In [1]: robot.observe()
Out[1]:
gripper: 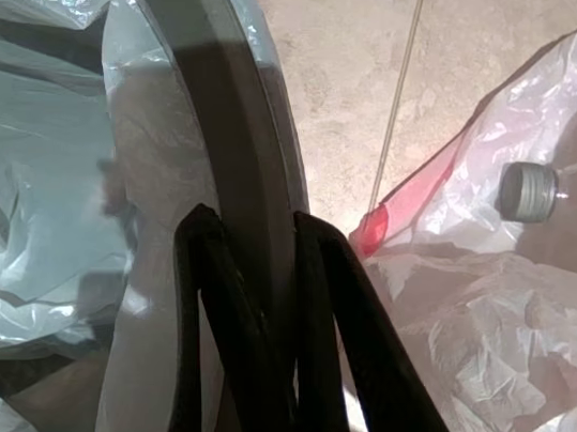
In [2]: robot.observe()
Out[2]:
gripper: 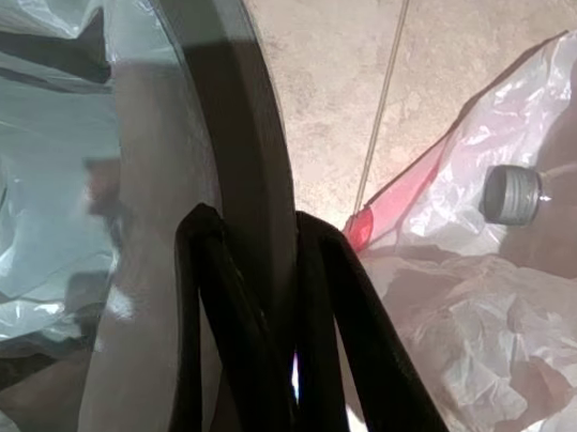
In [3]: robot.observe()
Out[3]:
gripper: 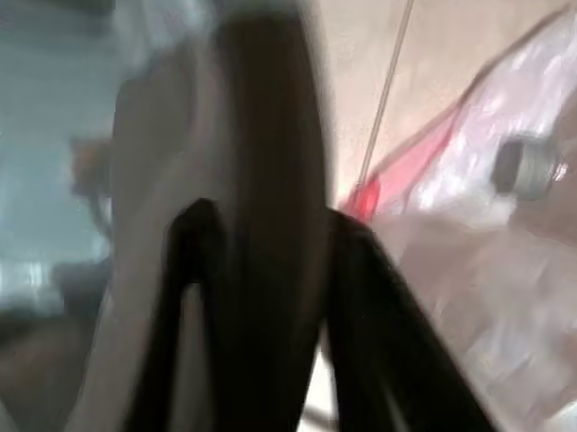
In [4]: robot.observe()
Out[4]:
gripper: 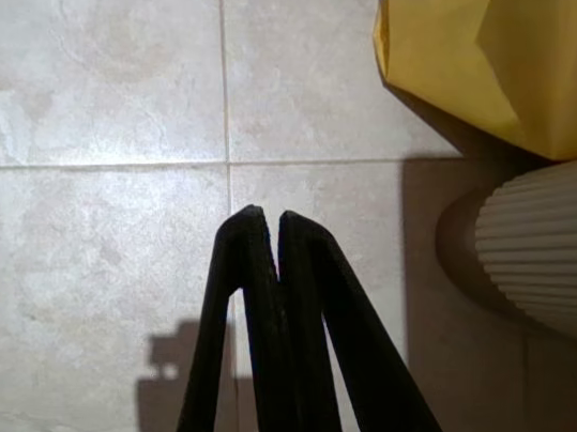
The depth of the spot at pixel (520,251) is 59.2 cm.
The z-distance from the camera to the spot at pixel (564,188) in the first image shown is 33.1 cm.
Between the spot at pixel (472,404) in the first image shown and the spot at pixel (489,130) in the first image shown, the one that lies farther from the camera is the spot at pixel (489,130) in the first image shown.
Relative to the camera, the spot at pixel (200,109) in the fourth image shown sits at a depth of 68.2 cm.
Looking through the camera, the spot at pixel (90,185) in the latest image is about 65.7 cm away.
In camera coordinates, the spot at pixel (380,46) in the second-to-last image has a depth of 35.3 cm.
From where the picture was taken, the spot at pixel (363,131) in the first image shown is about 36.9 cm away.
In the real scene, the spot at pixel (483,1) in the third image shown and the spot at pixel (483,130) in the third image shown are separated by 7.1 cm, point to point.
